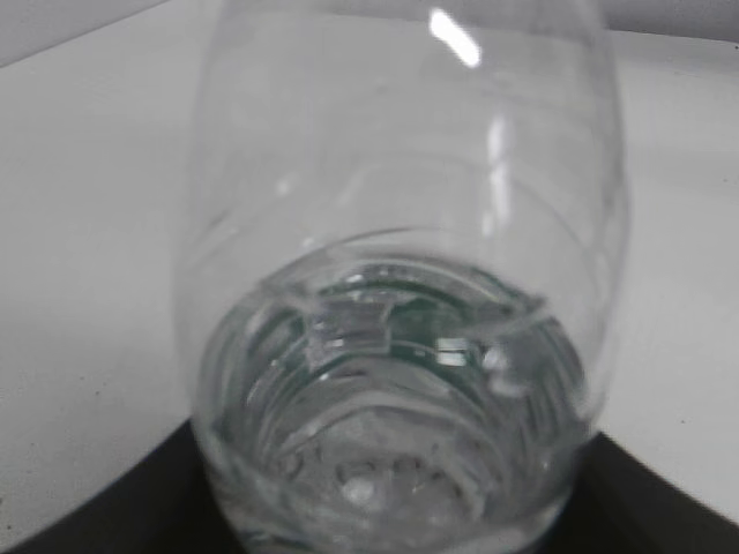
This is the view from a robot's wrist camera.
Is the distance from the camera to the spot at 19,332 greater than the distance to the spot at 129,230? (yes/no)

No.

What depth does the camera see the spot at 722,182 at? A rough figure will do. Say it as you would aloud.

Twenty-eight centimetres.

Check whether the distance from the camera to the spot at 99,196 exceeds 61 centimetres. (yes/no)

No.

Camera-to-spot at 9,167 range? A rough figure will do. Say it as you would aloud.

Twenty-eight centimetres.

